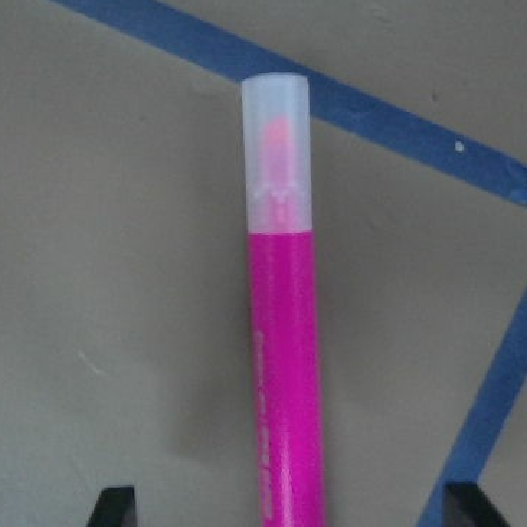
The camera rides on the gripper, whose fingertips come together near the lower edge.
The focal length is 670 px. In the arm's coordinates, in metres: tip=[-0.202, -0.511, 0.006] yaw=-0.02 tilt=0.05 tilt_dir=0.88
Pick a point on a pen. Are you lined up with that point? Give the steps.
Pen: at (274, 100)
Going straight down, the gripper lands at: (286, 512)
Gap right in the picture ≈ -0.001 m
Gap up in the picture ≈ 0.097 m
Picture right, in the arm's axes = (cos(yaw), sin(yaw)) = (cos(-0.02), sin(-0.02)) = (1.000, -0.020)
Picture up, in the arm's axes = (-sin(yaw), cos(yaw)) = (0.020, 1.000)
Move = gap right × picture right + gap up × picture up = -0.001 × (1.000, -0.020) + 0.097 × (0.020, 1.000) = (0.001, 0.097) m
New position = tip + move = (-0.202, -0.511) + (0.001, 0.097) = (-0.201, -0.414) m
Distance to move = √(0.001² + 0.097²) = 0.097 m
Lined up (within 0.02 m)? 0.097 ≥ 0.02, so no
